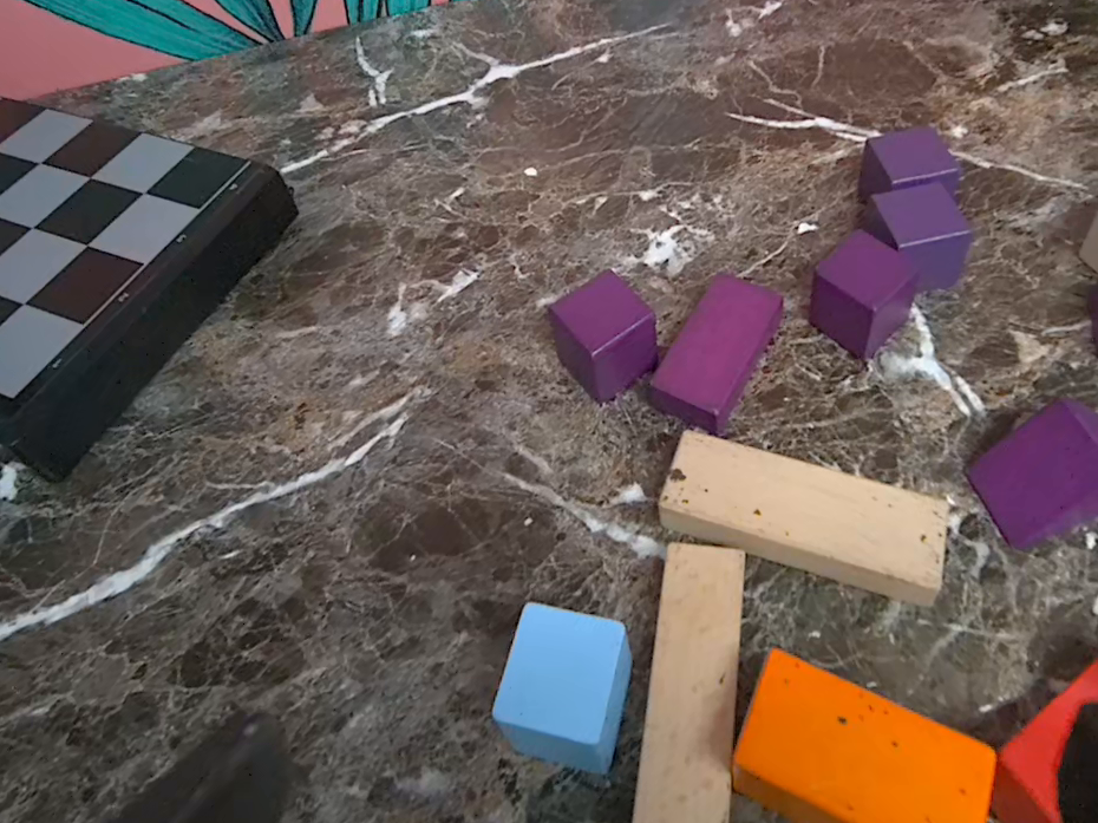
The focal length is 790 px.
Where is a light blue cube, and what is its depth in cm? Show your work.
Location: (564, 679)
Edges: (504, 673), (623, 701)
Apparent size = √((623 − 504)² + (701 − 673)²) = 122 px
True size ≈ 3.2 cm
Depth = focal length × true size ÷ apparent size = 790 × 3.2 ÷ 122 = 20.7 cm
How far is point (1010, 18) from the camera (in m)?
0.447
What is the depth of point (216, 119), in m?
0.431
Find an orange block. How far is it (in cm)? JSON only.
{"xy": [856, 768], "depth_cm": 19.3}
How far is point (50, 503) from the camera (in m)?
0.286
